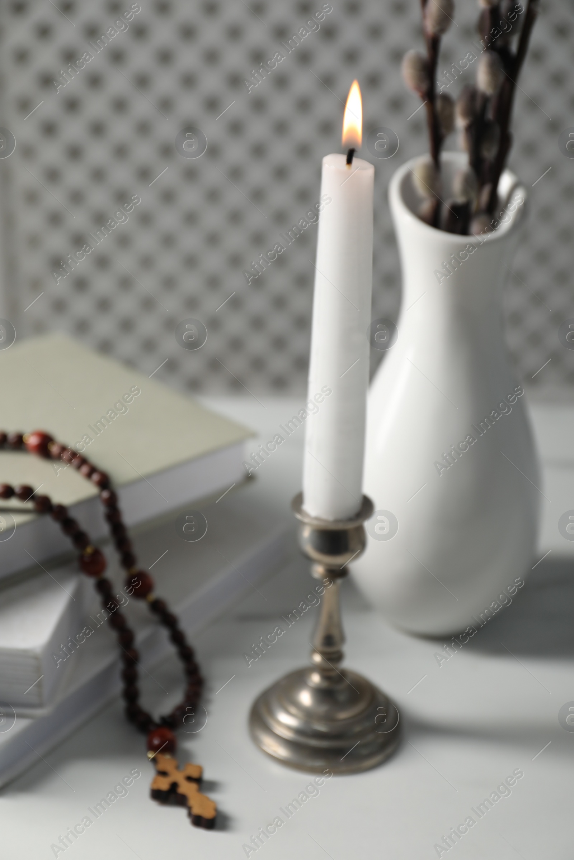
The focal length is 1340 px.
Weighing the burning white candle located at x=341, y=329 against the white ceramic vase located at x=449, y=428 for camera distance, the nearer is the burning white candle.
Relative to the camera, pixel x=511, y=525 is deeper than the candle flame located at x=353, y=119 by 10.4cm.
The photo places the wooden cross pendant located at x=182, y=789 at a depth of 52.0cm.
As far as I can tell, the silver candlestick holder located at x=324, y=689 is 54.9cm from the camera.
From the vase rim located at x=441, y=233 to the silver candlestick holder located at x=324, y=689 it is 19.3cm.
